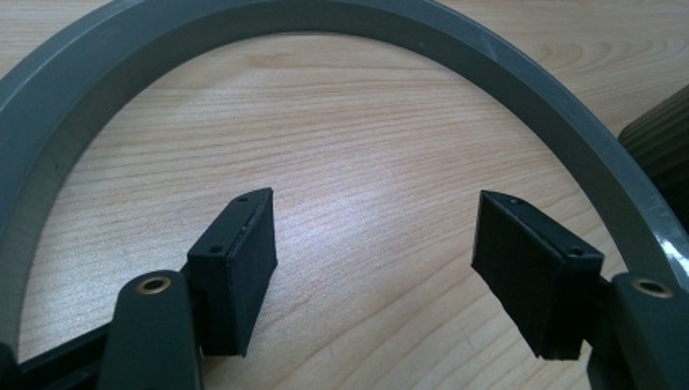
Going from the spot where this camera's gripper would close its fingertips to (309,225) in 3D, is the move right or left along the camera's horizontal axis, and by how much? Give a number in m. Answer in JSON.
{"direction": "left", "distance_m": 0.021}

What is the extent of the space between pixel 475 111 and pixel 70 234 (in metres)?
0.171

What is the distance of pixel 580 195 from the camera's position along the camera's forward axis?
0.178 m

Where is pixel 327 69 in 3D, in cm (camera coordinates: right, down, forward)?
(-0.7, -5.5, 15.3)

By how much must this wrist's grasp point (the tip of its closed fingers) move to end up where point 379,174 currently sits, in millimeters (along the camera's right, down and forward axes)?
(4, -15, 23)

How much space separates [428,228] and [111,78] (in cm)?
11.4

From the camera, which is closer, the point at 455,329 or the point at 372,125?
the point at 455,329

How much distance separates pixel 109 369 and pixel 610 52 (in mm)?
366

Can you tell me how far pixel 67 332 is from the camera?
0.267ft

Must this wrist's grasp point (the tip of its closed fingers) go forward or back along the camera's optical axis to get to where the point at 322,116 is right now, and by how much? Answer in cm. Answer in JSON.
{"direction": "forward", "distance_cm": 2.6}

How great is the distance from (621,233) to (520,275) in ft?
0.431

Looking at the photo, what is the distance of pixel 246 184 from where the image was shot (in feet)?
0.376

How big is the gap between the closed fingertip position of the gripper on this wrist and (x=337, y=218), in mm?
14

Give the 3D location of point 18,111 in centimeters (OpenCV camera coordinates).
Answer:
(-7.8, -2.0, 8.4)

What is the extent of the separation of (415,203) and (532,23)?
0.203 m

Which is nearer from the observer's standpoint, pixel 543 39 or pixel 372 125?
pixel 372 125

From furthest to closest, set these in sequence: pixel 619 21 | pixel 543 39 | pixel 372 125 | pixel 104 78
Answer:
pixel 619 21
pixel 543 39
pixel 372 125
pixel 104 78

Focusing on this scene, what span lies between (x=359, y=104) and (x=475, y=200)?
2.50 inches

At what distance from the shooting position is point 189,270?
66mm

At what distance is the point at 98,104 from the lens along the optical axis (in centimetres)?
10.1

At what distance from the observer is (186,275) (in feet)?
0.215

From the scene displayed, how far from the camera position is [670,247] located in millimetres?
152

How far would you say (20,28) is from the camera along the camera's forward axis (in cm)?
11.1

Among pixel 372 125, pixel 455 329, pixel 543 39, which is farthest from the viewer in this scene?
pixel 543 39

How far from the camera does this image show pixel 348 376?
0.100 meters

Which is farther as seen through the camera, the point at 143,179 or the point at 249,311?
the point at 143,179

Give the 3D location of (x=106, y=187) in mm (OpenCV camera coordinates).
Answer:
(-67, -2, 99)
